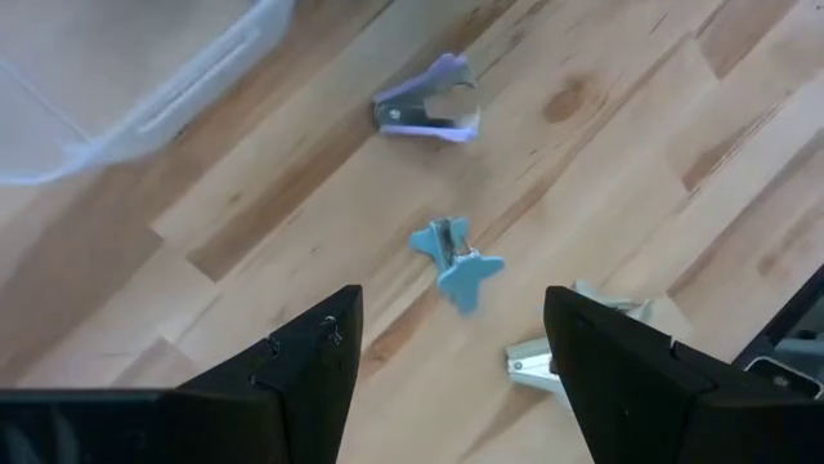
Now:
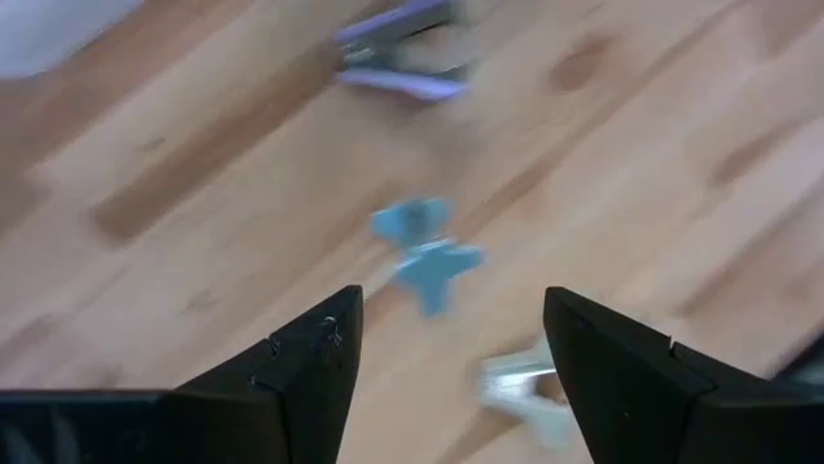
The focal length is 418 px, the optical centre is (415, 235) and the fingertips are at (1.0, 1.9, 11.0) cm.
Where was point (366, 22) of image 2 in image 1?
[396, 88]
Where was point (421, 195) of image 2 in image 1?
[449, 216]
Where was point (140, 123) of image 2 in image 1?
[224, 183]
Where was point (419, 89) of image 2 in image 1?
[440, 133]
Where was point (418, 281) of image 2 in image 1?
[455, 286]
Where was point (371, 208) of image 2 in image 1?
[410, 230]
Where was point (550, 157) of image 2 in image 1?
[549, 176]
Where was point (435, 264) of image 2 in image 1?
[470, 271]
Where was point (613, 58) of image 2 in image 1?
[591, 91]
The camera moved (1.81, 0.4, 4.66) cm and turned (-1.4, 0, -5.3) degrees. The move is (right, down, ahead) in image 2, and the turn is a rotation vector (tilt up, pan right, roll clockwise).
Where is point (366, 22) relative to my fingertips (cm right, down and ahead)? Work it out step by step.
In image 1: (396, 88)
Lens distortion: small
Corrected for the turn = (396, 88) rotated by (1.4, 0, 5.3) degrees = (410, 75)
Shift in y = 75 - 22 = 53 px
Pixels from centre = 75 - 235 = -160 px
Depth = (focal length × move down - pixels from centre × move ahead) / shift = (418 × 0.4 - (-160) × 4.66) / 53 = (167.2 - (-745.6)) / 53 = 912.8 / 53 = 17.2 cm
Right of the camera = (x - centre x) × depth / focal length = (366 - 415) × 17.2 / 418 = -2.0 cm
Down from the camera = (y - centre y) × depth / focal length = (22 - 235) × 17.2 / 418 = -8.8 cm
Offset = (right, down, depth) - fingertips = (-2.0, -8.8, 17.2) - (1.0, 1.9, 11.0) = (-3.0, -10.7, 6.2) cm
Would closing now pinch that exact spot? no
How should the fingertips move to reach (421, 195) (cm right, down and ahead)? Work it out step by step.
In image 1: (449, 216)
Lens distortion: small
Corrected for the turn = (449, 216) rotated by (1.4, 0, 5.3) degrees = (451, 209)
Shift in x = 451 - 421 = 30 px
Pixels from centre = 451 - 415 = 36 px
Depth = (focal length × move right - pixels from centre × move ahead) / shift = (418 × 1.81 - 36 × 4.66) / 30 = (756.58 - 167.76) / 30 = 588.82 / 30 = 19.6 cm
Right of the camera = (x - centre x) × depth / focal length = (421 - 415) × 19.6 / 418 = 0.3 cm
Down from the camera = (y - centre y) × depth / focal length = (195 - 235) × 19.6 / 418 = -1.9 cm
Offset = (right, down, depth) - fingertips = (0.3, -1.9, 19.6) - (1.0, 1.9, 11.0) = (-0.7, -3.8, 8.6) cm
Would closing now pinch that exact spot? no
